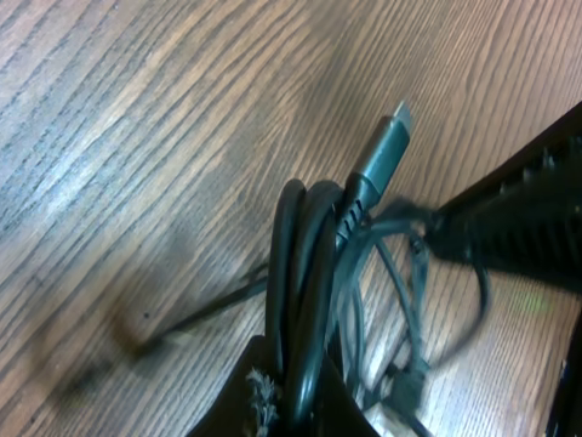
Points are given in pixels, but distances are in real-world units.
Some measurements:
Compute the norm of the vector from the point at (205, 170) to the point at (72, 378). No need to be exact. ~0.11 m.
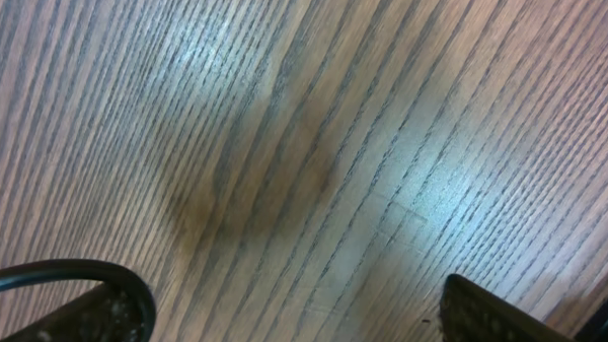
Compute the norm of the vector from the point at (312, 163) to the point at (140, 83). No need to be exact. ~0.08 m.
